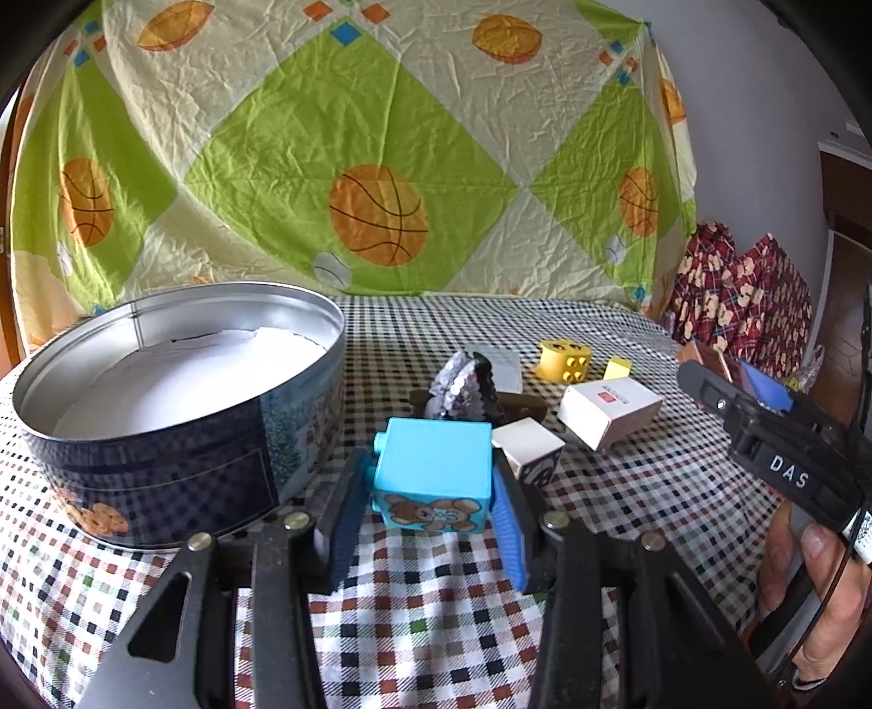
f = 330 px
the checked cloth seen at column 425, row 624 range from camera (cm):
10.4
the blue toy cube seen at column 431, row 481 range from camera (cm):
10.2
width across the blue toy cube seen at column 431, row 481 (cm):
3.8
